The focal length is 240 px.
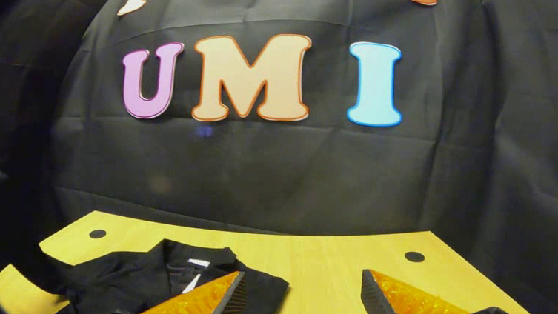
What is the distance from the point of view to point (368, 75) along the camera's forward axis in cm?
67.6

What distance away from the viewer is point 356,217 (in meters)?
0.73

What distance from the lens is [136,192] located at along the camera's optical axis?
0.81m

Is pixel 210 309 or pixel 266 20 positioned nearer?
pixel 210 309

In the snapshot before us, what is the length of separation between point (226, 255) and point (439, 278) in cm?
47.4

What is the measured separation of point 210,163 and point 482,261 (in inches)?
44.03

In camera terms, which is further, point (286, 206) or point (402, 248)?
point (286, 206)

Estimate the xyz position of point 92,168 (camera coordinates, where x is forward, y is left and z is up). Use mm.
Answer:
(818, 807, -20)

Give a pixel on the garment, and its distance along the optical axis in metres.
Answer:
[141, 279], 0.358 metres

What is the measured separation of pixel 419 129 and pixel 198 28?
83.4cm

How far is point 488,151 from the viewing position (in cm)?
64.9

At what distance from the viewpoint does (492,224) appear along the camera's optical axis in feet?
2.04

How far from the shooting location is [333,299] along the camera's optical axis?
35.4 centimetres

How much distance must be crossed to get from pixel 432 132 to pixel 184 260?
807 mm

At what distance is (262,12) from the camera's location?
694mm

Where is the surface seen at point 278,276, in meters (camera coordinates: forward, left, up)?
(0.431, 0.005, -0.266)

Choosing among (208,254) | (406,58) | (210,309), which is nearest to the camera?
(210,309)

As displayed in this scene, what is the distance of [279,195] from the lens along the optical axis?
2.474ft
